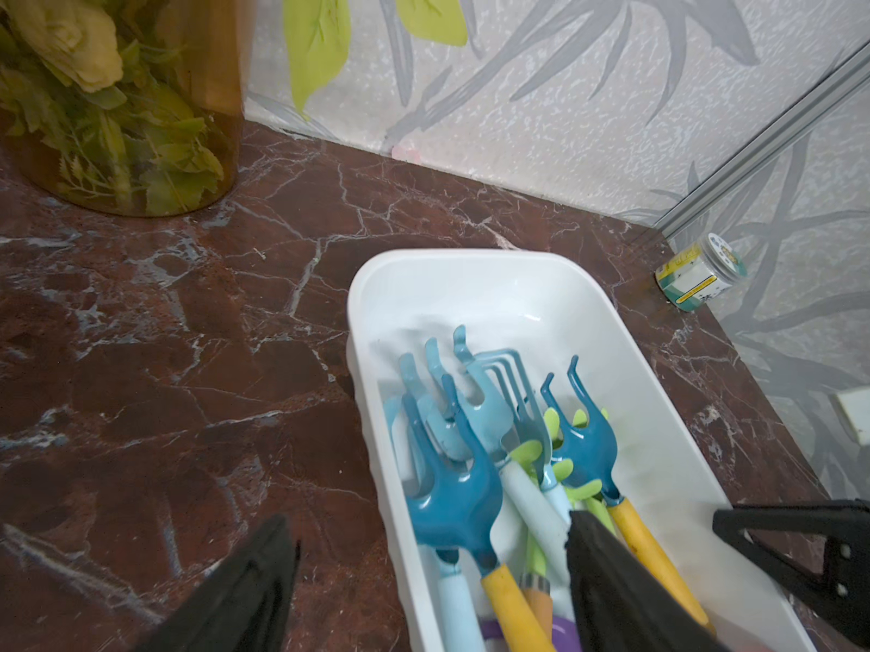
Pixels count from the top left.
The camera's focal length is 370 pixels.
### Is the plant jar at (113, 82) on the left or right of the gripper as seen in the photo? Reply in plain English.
I'm going with left.

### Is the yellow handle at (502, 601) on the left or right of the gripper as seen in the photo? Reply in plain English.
I'm going with right.

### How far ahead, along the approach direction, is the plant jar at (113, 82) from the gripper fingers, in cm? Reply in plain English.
I'd say 17cm.

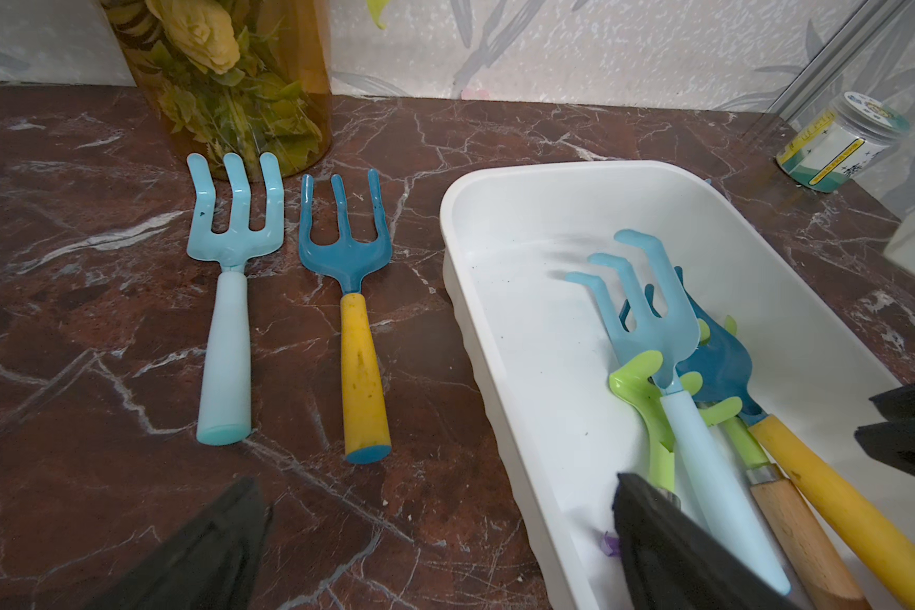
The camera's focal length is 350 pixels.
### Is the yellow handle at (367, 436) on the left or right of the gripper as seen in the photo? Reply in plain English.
I'm going with left.

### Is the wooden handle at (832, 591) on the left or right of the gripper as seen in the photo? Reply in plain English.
I'm going with right.

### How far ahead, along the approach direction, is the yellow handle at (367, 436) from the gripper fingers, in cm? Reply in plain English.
I'd say 8cm.

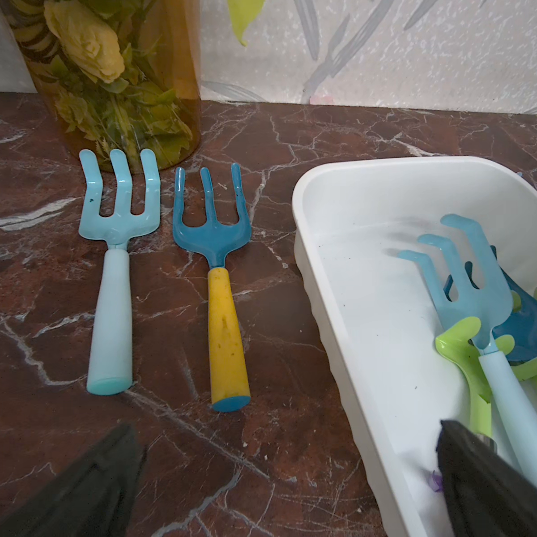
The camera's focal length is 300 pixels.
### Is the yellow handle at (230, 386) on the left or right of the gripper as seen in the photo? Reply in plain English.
I'm going with left.

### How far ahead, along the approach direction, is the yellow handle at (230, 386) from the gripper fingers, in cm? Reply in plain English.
I'd say 8cm.

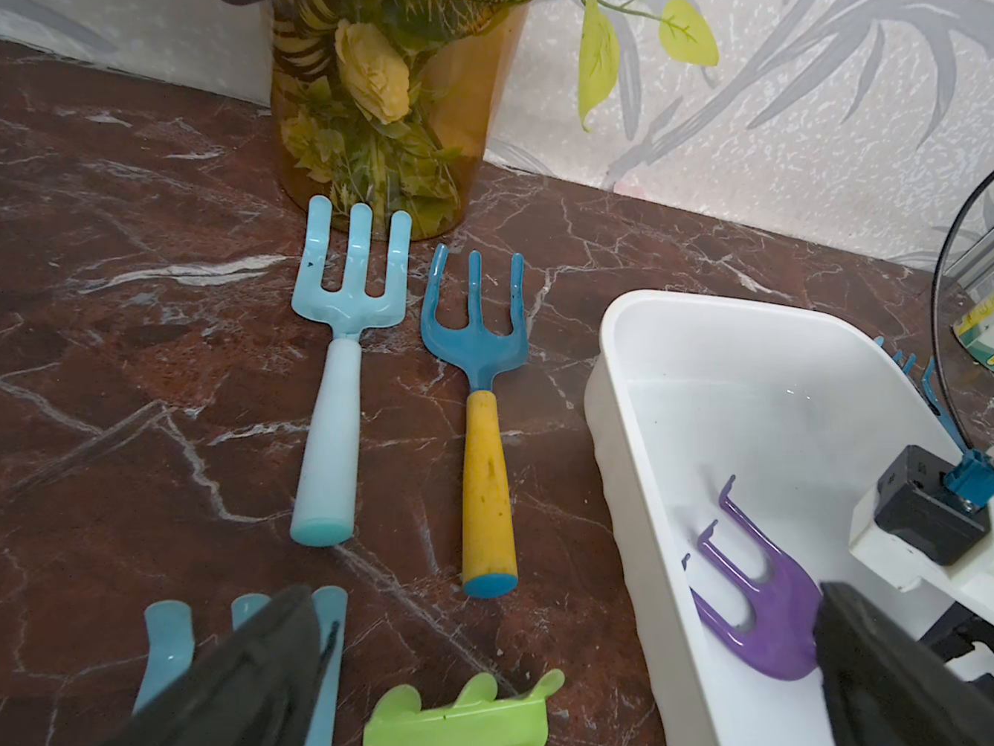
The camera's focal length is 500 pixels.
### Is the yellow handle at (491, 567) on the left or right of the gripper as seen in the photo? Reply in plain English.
I'm going with left.

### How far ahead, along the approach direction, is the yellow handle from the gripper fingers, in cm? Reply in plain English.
I'd say 9cm.

